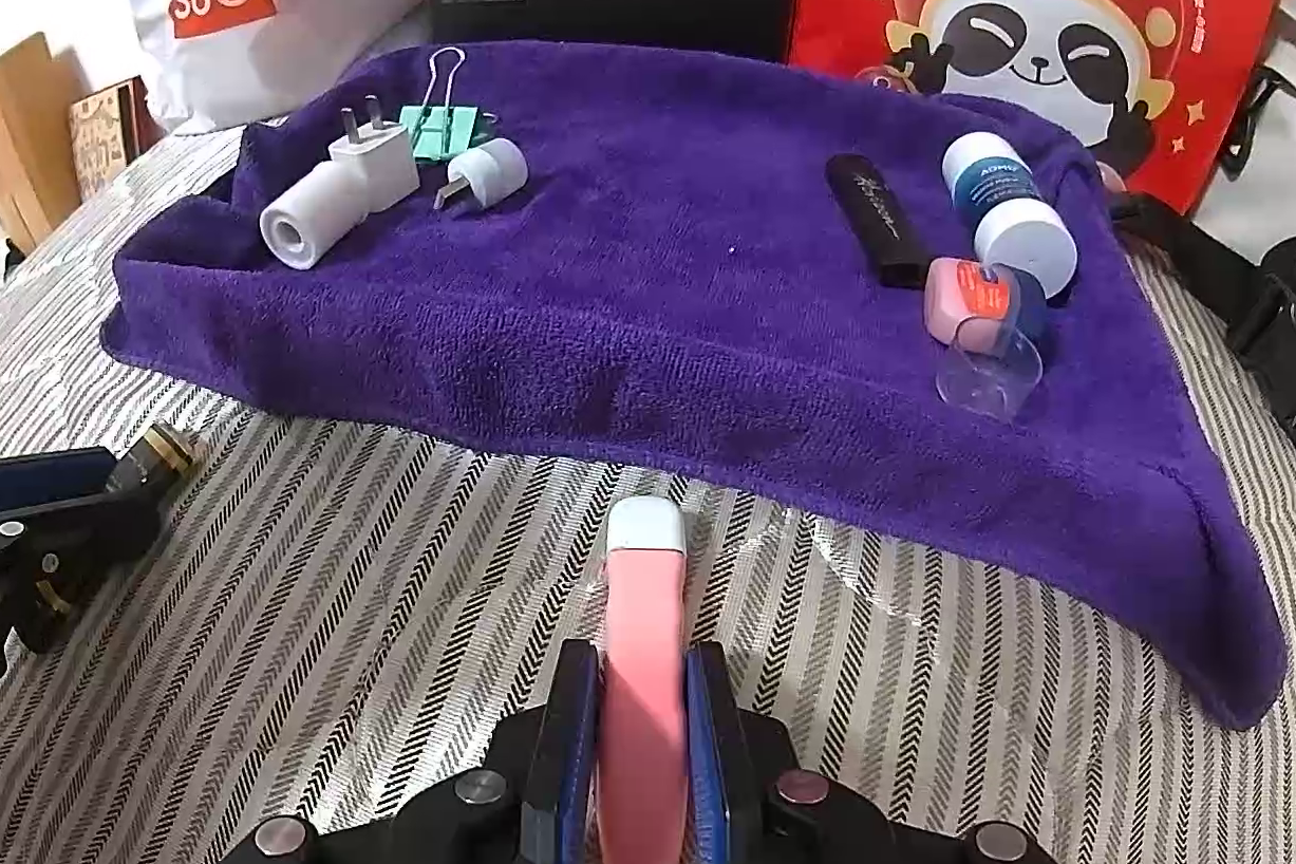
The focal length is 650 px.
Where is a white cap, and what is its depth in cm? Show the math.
Position in the image: (641, 525)
Opposite edges: (607, 522), (682, 525)
Span in pixels = √((682 - 607)² + (525 - 522)²) = 75 px
Physical span ≈ 1.6 cm
Distance = focal length × physical span / span in pixels = 650 × 1.6 / 75 = 13.9 cm
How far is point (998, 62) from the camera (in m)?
0.21
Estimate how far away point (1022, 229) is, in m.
0.17
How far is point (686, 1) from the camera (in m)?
0.26
